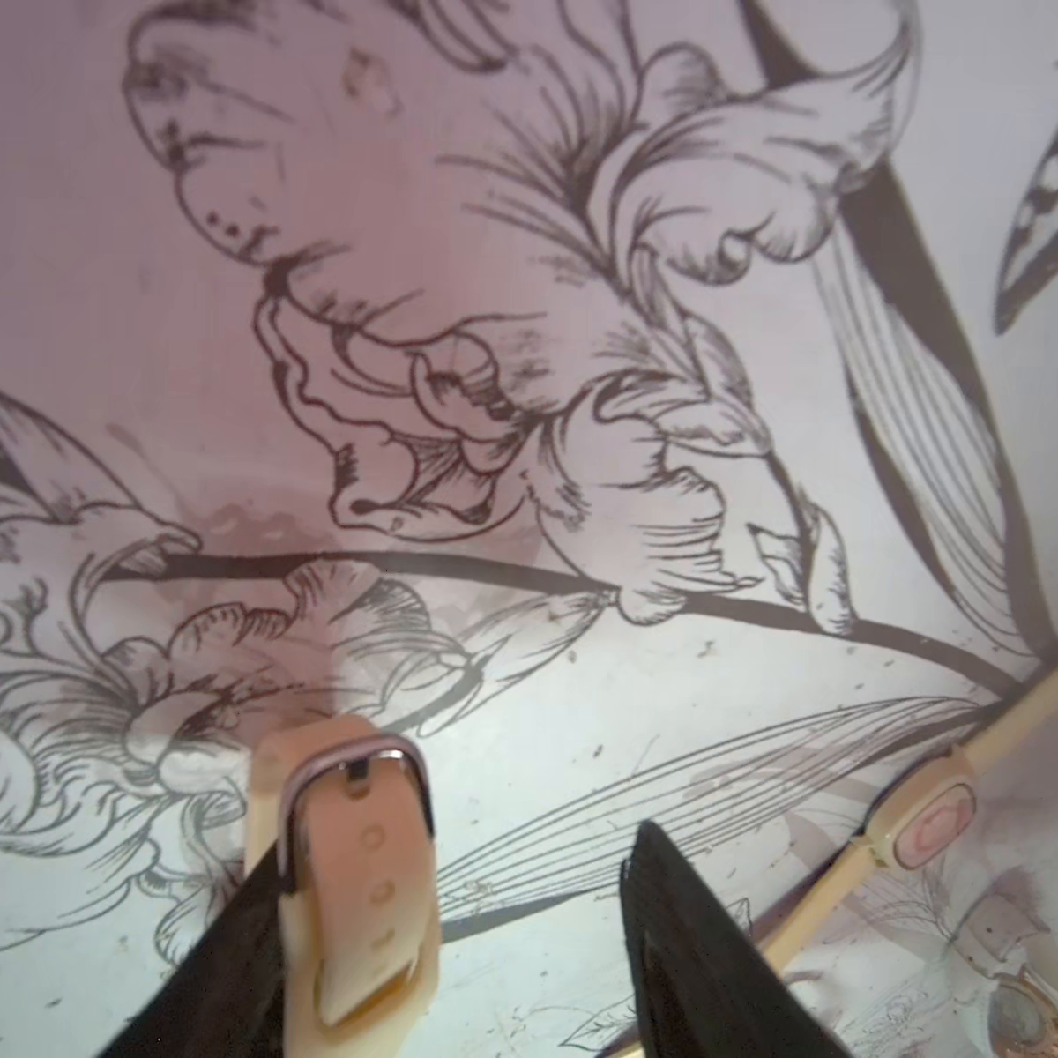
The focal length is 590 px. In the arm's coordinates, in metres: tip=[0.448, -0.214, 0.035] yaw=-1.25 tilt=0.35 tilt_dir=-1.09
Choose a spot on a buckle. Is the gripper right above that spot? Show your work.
Buckle: pixel (351, 763)
Spot straight below the gripper: (442, 755)
Error right in the image: about -0.018 m
Error up in the image: about 0.020 m
Image right, in the arm's axes = (cos(yaw), sin(yaw)) = (cos(-1.25), sin(-1.25)) = (0.315, -0.949)
Image up, in the arm's axes = (-sin(yaw), cos(yaw)) = (0.949, 0.315)
Move = error right * image right + error up * image up = -0.018 * (0.315, -0.949) + 0.020 * (0.949, 0.315) = (0.013, 0.023) m
New position = tip + move = (0.448, -0.214) + (0.013, 0.023) = (0.461, -0.191) m
Length of the move = sqrt(0.013^2 + 0.023^2) = 0.026 m
Lined up (within 0.02 m)? 0.026 >= 0.02, so no
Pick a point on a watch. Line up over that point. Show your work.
Watch: pixel (360, 871)
Spot straight below the gripper: (442, 755)
Error right in the image: about -0.019 m
Error up in the image: about 0.009 m, ignoring height (the point only appears below the landing spot because of the viewpoint)
Image right, in the arm's axes = (cos(yaw), sin(yaw)) = (cos(-1.25), sin(-1.25)) = (0.315, -0.949)
Image up, in the arm's axes = (-sin(yaw), cos(yaw)) = (0.949, 0.315)
Move = error right * image right + error up * image up = -0.019 * (0.315, -0.949) + 0.009 * (0.949, 0.315) = (0.003, 0.021) m
New position = tip + move = (0.448, -0.214) + (0.003, 0.021) = (0.451, -0.193) m
Length of the move = sqrt(0.003^2 + 0.021^2) = 0.021 m
Lined up before moving (within 0.02 m)? 0.021 >= 0.02, so no
